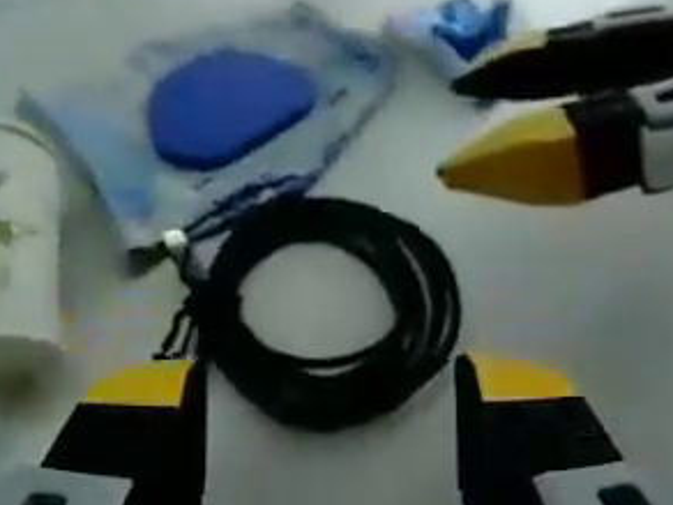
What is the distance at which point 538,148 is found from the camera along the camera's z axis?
0.14m

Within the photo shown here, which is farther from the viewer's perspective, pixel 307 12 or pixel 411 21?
pixel 411 21

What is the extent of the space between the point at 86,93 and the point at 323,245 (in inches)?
5.84

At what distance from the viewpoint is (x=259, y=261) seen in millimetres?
219

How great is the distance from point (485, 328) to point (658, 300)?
0.14 metres

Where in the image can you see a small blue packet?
(452, 24)

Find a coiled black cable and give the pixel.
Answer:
(323,305)

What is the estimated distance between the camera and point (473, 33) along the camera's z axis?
336 mm

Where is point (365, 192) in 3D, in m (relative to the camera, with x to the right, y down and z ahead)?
(0.015, -0.031, 0.257)

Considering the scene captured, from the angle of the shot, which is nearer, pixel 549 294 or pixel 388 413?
pixel 388 413

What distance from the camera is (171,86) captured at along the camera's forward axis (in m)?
0.25

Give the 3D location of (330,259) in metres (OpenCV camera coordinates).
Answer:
(-0.003, 0.003, 0.230)

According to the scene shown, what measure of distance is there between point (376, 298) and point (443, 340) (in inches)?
1.48

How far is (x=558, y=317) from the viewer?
0.24 meters

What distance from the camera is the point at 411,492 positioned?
178 millimetres

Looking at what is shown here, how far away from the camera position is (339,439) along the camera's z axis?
185 millimetres

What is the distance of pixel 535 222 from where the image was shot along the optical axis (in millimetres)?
276

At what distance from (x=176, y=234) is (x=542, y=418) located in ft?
0.52

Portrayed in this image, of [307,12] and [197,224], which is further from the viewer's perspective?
[307,12]
